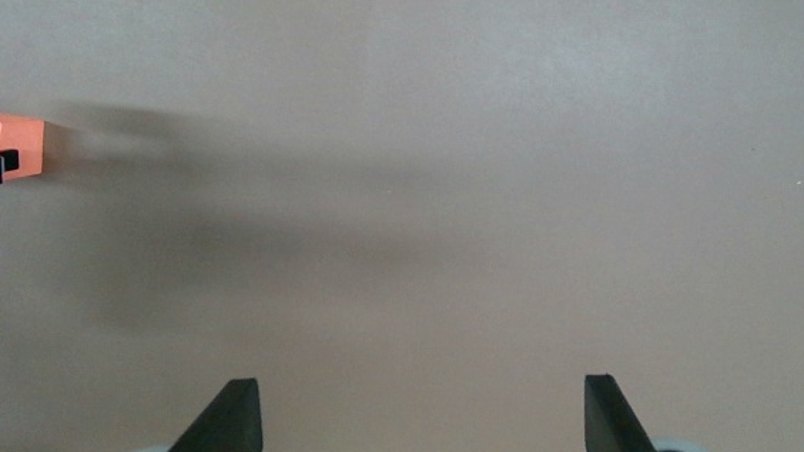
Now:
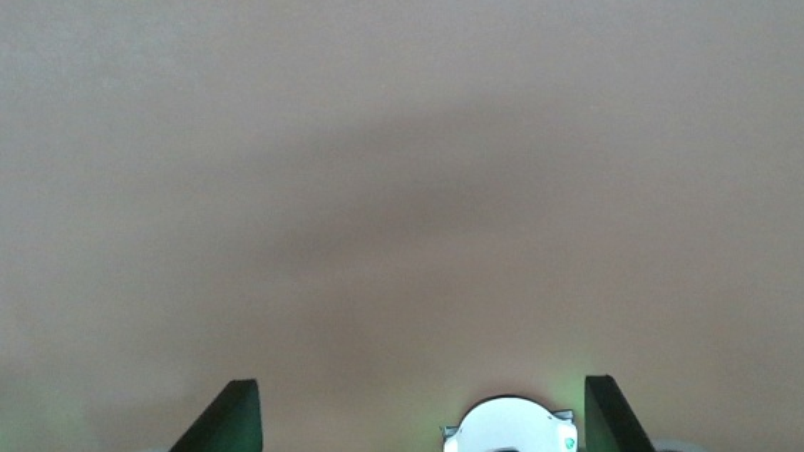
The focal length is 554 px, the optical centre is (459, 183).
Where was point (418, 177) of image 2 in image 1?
[387, 289]
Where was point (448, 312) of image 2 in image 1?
[368, 433]
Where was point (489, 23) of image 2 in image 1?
[506, 169]
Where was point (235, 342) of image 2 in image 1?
[129, 398]
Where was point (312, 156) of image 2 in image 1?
[289, 234]
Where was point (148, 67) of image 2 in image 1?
[158, 94]
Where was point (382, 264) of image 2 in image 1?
[319, 363]
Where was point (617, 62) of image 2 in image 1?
[611, 244]
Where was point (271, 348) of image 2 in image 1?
[166, 415]
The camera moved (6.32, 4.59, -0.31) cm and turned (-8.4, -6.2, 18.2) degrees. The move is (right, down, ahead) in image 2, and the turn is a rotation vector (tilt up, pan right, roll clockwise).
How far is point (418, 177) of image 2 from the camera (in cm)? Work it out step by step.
In image 1: (387, 289)
Lens distortion: small
Without the rotation = (387, 289) rotated by (8.4, 6.2, -18.2) degrees = (470, 215)
Shift in x = 470 − 418 = 52 px
Pixels from centre = 470 − 459 = 11 px
Depth = (focal length × move right − pixels from centre × move ahead) ÷ shift = (554 × 6.32 − 11 × (-0.31)) ÷ 52 = (3501.28 − (-3.41)) ÷ 52 = 3504.69 ÷ 52 = 67.4 cm
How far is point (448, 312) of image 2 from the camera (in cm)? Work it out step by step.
In image 1: (368, 433)
Lens distortion: small
Without the rotation = (368, 433) rotated by (8.4, 6.2, -18.2) degrees = (496, 346)
Shift in x = 496 − 448 = 48 px
Pixels from centre = 496 − 459 = 37 px
Depth = (focal length × move right − pixels from centre × move ahead) ÷ shift = (554 × 6.32 − 37 × (-0.31)) ÷ 48 = (3501.28 − (-11.47)) ÷ 48 = 3512.75 ÷ 48 = 73.2 cm
